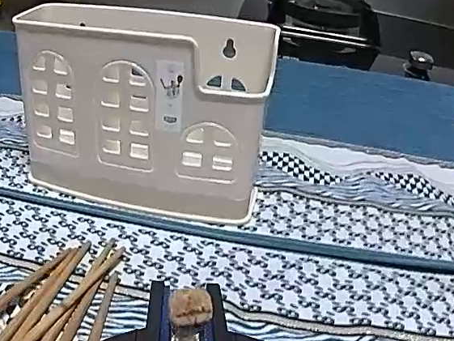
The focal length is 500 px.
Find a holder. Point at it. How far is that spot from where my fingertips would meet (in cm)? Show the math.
Where the fingertips would meet: at (182, 310), depth ≈ 12.9 cm
Holder: at (144, 109), depth ≈ 34.6 cm
Forward = object depth − fingertip depth = 34.6 − 12.9 = 21.7 cm
Right of the fingertips ≈ -2.5 cm
Down from the fingertips ≈ -8.1 cm
Distance = √(forward² + right² + down²) = √(21.7² + (-2.5)² + (-8.1)²) = 23.3 cm
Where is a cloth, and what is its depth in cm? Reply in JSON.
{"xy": [342, 271], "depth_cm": 34.6}
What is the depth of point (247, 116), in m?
0.336
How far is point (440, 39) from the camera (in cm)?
90.3
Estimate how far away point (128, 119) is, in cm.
35.3
